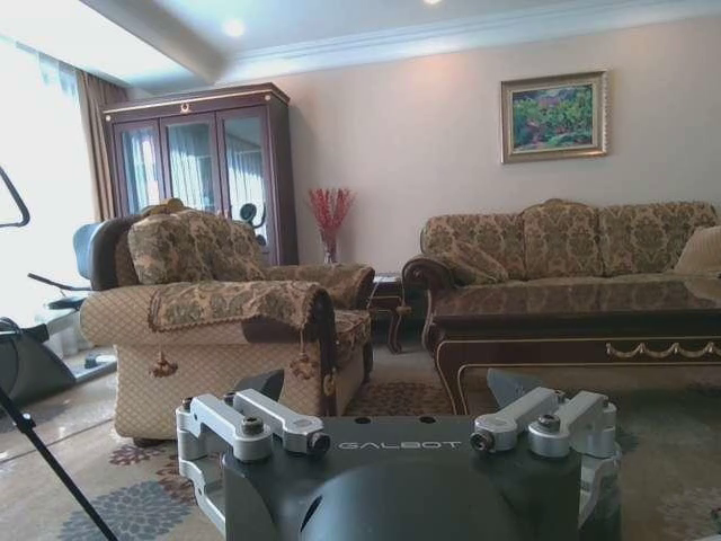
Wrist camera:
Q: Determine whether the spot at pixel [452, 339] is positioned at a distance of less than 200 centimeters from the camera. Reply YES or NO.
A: YES
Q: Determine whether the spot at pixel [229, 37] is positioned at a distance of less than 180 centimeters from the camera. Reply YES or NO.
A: NO
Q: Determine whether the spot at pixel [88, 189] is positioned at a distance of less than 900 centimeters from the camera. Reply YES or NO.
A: YES
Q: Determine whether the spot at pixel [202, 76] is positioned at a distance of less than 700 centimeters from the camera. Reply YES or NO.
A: YES
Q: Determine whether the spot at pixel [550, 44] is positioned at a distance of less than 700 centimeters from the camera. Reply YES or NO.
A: YES
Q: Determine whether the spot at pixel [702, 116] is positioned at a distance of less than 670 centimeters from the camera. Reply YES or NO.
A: YES
